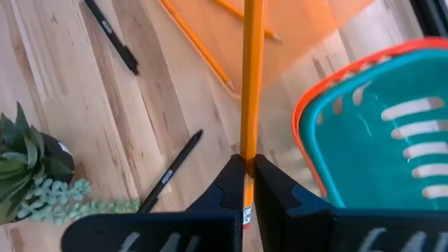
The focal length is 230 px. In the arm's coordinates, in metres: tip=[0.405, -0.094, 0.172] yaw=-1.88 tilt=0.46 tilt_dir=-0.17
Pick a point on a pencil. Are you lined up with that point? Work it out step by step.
Pencil: pixel (251, 78)
Where the gripper would land: (246, 154)
Error right in the picture ≈ 0.000 m
Error up in the picture ≈ 0.036 m
Picture right, in the arm's axes = (cos(yaw), sin(yaw)) = (cos(-1.88), sin(-1.88)) = (-0.304, -0.953)
Picture up, in the arm's axes = (-sin(yaw), cos(yaw)) = (0.953, -0.304)
Move = error right × picture right + error up × picture up = 0.000 × (-0.304, -0.953) + 0.036 × (0.953, -0.304) = (0.034, -0.011) m
Goal = tip + move = (0.405, -0.094) + (0.034, -0.011) = (0.439, -0.105) m
Distance to move = √(0.034² + (-0.011)²) = 0.036 m
Lined up (within 0.02 m)? 0.036 ≥ 0.02, so no
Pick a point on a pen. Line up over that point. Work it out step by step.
Pen: pixel (169, 171)
Where the gripper would land: (246, 154)
Error right in the picture ≈ -0.094 m
Error up in the picture ≈ -0.022 m
Picture right, in the arm's axes = (cos(yaw), sin(yaw)) = (cos(-1.88), sin(-1.88)) = (-0.304, -0.953)
Picture up, in the arm's axes = (-sin(yaw), cos(yaw)) = (0.953, -0.304)
Move = error right × picture right + error up × picture up = -0.094 × (-0.304, -0.953) + (-0.022) × (0.953, -0.304) = (0.008, 0.096) m
Goal = tip + move = (0.405, -0.094) + (0.008, 0.096) = (0.413, 0.002) m
Distance to move = √(0.008² + 0.096²) = 0.096 m
Lined up to begin with (within 0.02 m)? 0.096 ≥ 0.02, so no
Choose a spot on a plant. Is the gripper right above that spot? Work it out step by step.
Plant: pixel (31, 164)
Where the gripper would land: (246, 154)
Error right in the picture ≈ -0.208 m
Error up in the picture ≈ -0.009 m
Picture right, in the arm's axes = (cos(yaw), sin(yaw)) = (cos(-1.88), sin(-1.88)) = (-0.304, -0.953)
Picture up, in the arm's axes = (-sin(yaw), cos(yaw)) = (0.953, -0.304)
Move = error right × picture right + error up × picture up = -0.208 × (-0.304, -0.953) + (-0.009) × (0.953, -0.304) = (0.055, 0.201) m
Goal = tip + move = (0.405, -0.094) + (0.055, 0.201) = (0.460, 0.107) m
Distance to move = √(0.055² + 0.201²) = 0.208 m
Lined up (within 0.02 m)? 0.208 ≥ 0.02, so no
